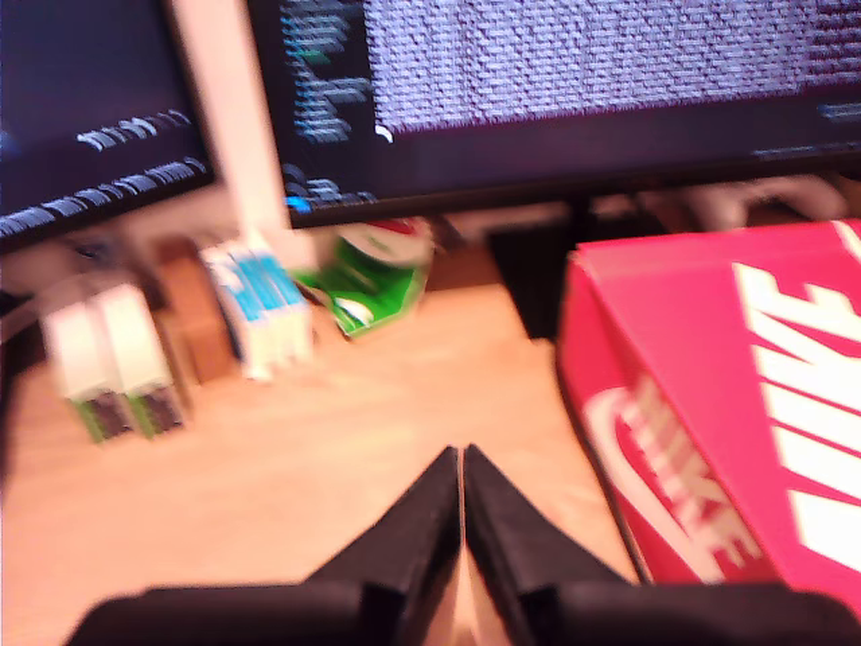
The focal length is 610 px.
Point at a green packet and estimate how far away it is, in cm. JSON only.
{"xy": [371, 281], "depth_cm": 58.4}
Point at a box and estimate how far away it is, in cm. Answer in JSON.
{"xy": [709, 346], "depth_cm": 35.0}
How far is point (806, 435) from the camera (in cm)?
29.2
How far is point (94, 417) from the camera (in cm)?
43.6
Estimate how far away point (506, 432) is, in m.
0.455
